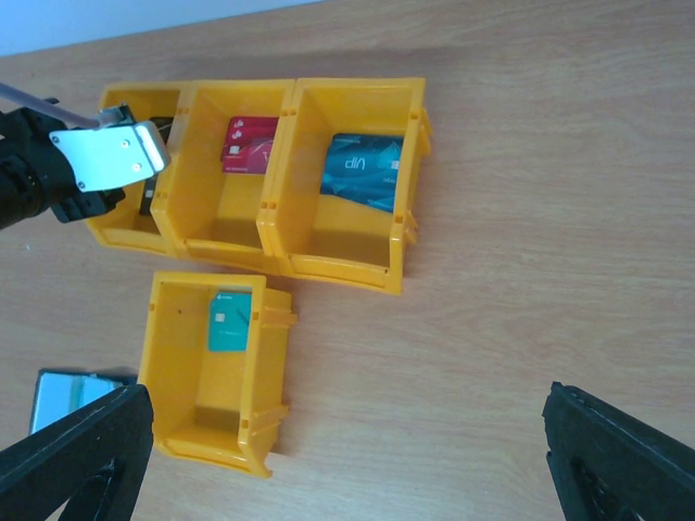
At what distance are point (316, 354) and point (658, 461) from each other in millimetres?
372

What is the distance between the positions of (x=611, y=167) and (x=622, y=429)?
1.198 feet

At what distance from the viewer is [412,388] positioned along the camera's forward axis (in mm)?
385

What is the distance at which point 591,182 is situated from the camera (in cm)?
36.9

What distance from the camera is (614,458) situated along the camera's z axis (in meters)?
0.070

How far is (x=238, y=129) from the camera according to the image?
0.471 m

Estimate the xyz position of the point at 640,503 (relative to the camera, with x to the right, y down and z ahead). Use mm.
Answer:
(45, 38, 65)

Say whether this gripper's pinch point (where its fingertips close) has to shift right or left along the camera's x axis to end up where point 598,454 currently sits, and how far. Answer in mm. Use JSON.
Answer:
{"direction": "right", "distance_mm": 44}

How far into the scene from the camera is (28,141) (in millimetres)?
333

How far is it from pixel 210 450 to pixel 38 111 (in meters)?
0.323

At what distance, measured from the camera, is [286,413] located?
1.335 feet

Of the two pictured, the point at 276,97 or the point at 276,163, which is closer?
the point at 276,163

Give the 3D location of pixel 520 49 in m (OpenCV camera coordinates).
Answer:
(0.171, -0.202, 0.410)

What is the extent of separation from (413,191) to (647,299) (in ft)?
0.689

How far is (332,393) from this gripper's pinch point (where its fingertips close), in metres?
0.327

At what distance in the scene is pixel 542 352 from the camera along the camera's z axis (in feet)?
1.171

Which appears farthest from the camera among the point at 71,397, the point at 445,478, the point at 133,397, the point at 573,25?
the point at 71,397

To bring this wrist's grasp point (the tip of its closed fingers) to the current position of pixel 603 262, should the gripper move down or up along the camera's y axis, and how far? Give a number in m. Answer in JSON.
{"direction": "up", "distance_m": 0.030}

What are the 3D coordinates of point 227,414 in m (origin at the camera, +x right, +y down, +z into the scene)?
(-0.119, 0.160, 0.435)

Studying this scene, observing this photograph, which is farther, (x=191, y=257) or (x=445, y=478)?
(x=191, y=257)

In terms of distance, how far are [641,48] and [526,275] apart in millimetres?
227

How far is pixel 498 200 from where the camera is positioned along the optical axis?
15.39 inches

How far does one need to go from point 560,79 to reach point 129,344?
0.533m

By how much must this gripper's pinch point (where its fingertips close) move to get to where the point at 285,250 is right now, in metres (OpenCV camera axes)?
(-0.055, -0.040, 0.296)

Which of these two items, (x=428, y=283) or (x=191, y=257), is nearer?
(x=428, y=283)

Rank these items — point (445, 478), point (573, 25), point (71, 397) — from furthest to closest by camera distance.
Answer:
point (71, 397) → point (573, 25) → point (445, 478)

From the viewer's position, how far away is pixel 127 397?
85 mm
